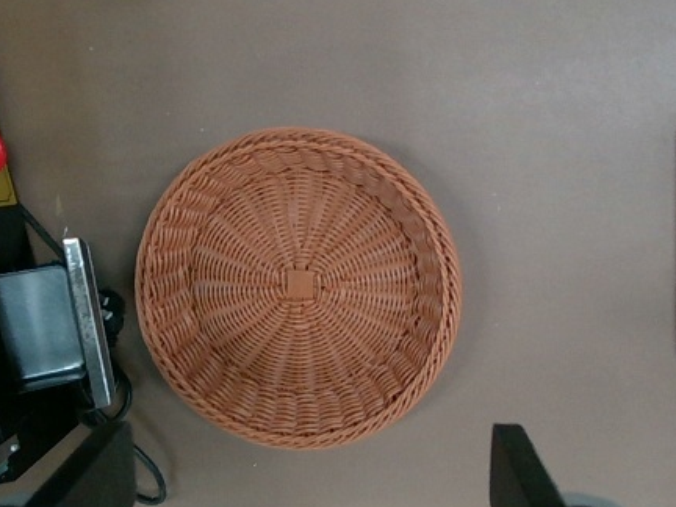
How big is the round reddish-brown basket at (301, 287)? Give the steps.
Real size ≈ 28.8 cm
Edges: (136, 288), (460, 288)
Size in the image = 460 - 136 = 324 px
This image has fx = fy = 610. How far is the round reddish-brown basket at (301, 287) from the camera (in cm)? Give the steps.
Depth = focal length · real size / size in the image = 610 · 28.8 / 324 = 54.2 cm
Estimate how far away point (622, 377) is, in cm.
59.8
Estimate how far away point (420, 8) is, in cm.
55.4
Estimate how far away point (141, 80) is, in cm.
57.1
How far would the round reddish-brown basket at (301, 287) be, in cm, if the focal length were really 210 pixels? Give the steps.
Depth = focal length · real size / size in the image = 210 · 28.8 / 324 = 18.7 cm
